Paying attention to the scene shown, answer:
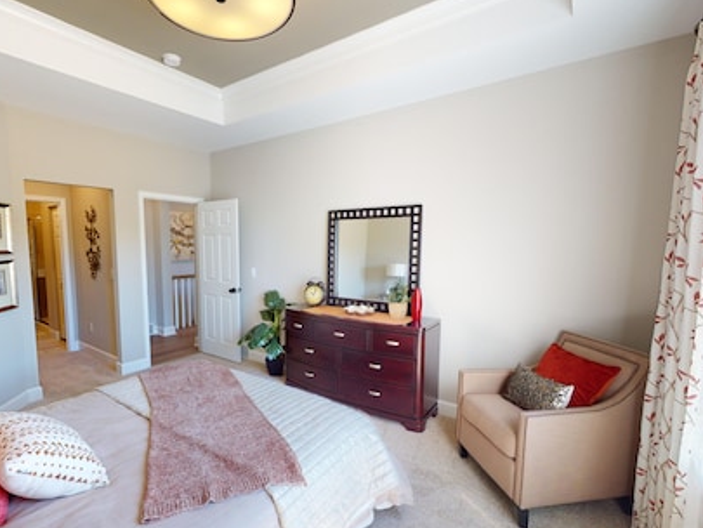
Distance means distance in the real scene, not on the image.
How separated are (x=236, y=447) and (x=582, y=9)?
270 cm

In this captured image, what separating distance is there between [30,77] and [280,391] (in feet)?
9.18

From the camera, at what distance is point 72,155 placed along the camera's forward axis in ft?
10.5

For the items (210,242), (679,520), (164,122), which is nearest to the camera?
(679,520)

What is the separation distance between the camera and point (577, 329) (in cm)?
265

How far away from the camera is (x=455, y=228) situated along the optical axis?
3.03 meters

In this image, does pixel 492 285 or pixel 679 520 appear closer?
pixel 679 520

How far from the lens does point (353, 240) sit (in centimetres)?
351

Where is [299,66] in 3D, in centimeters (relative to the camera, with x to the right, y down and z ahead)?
(-45, -158, 294)

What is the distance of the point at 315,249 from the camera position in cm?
377

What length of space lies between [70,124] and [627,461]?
190 inches

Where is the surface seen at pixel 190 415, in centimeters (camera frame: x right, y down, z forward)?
(-79, 74, 165)

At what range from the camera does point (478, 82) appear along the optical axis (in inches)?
112

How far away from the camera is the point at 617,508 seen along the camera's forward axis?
6.91 ft

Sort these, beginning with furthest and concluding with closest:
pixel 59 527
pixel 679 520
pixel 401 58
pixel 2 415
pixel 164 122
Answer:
pixel 164 122, pixel 401 58, pixel 679 520, pixel 2 415, pixel 59 527

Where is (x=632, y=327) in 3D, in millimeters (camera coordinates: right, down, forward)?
(1749, 410, 2502)

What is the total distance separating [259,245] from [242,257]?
33cm

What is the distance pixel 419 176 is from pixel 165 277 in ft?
14.1

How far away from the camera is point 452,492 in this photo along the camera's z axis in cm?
213

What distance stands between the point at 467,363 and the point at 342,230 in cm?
162

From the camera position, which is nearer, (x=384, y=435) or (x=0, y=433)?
(x=0, y=433)

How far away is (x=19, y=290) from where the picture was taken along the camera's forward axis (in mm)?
2885

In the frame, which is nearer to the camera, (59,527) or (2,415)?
(59,527)
